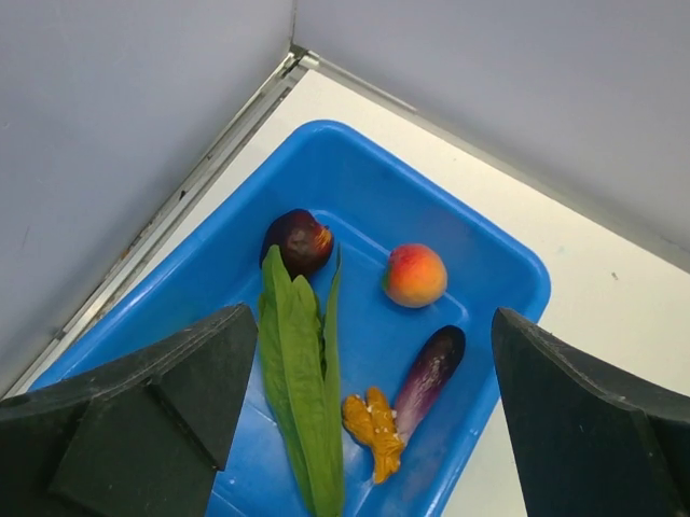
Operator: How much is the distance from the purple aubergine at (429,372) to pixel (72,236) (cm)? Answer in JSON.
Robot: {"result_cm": 37.8}
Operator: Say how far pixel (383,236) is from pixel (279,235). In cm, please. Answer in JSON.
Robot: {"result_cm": 13.2}
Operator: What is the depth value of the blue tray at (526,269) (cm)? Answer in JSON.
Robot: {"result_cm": 46.4}
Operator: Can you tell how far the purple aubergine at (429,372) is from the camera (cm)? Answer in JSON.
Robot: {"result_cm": 48.3}
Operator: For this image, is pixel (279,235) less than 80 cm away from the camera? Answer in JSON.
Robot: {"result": true}
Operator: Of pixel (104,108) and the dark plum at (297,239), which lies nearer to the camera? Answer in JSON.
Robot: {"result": "pixel (104,108)"}
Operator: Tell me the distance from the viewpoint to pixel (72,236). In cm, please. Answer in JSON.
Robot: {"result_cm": 47.3}
